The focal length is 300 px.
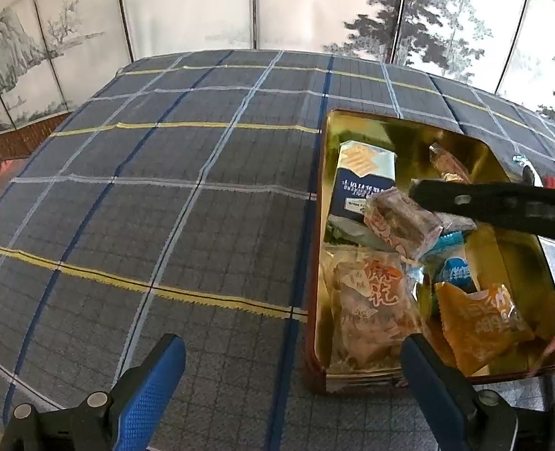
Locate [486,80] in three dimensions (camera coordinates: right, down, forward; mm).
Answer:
(806, -605, 866)

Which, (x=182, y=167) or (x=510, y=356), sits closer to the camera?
(x=510, y=356)

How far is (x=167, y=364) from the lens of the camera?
8.7 cm

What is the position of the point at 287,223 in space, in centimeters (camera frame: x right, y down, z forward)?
(0.8, -0.2, 23.6)

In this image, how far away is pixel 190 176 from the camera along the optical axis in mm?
277

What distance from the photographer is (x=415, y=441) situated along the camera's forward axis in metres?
0.13

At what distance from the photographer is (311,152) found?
11.80 inches

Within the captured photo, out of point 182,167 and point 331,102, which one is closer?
point 182,167

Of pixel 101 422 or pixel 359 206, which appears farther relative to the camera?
pixel 359 206

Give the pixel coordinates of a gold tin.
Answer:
(554,295)

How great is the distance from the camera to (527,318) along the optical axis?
161 mm

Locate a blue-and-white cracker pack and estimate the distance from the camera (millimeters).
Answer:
(360, 181), 243 millimeters

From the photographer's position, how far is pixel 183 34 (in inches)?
35.70

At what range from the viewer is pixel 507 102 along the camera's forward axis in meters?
0.49

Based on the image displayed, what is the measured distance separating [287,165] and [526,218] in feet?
0.75

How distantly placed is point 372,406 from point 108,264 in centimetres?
21.8

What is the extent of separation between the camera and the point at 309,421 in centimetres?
14.1

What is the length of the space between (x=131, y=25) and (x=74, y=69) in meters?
0.38

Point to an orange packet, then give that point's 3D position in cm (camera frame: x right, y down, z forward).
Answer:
(479,319), at (12.9, 5.7, 15.2)

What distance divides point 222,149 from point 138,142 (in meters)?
0.11
